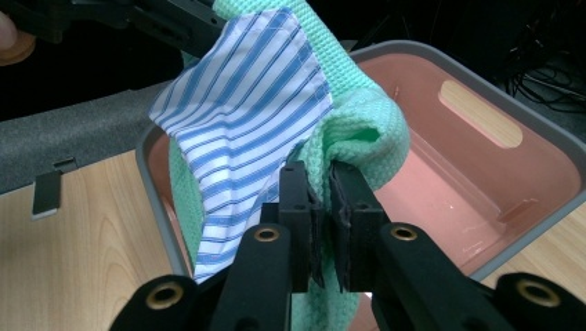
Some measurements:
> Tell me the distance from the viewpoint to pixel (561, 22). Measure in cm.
140.5 cm
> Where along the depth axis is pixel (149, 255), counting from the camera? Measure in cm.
24.3 cm
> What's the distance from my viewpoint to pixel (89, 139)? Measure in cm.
124.9 cm
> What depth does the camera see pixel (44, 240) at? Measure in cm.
25.0 cm
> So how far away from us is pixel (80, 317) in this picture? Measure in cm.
21.5 cm
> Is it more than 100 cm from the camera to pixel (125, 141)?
yep
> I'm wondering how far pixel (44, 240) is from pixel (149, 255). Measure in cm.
9.3 cm
